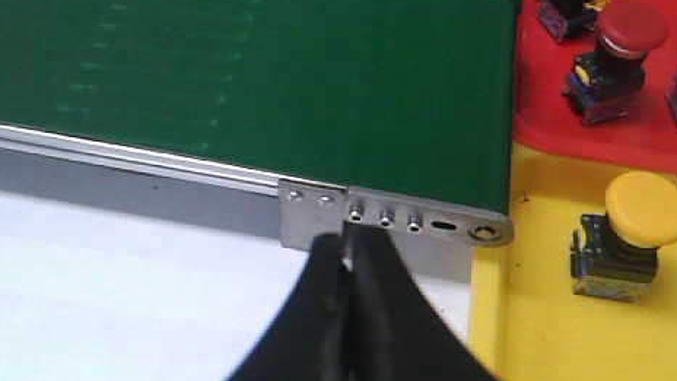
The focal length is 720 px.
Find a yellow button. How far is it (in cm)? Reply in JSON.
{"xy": [648, 210], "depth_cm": 33.1}
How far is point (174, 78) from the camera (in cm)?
37.7
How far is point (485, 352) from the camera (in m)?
0.345
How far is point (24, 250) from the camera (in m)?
0.391
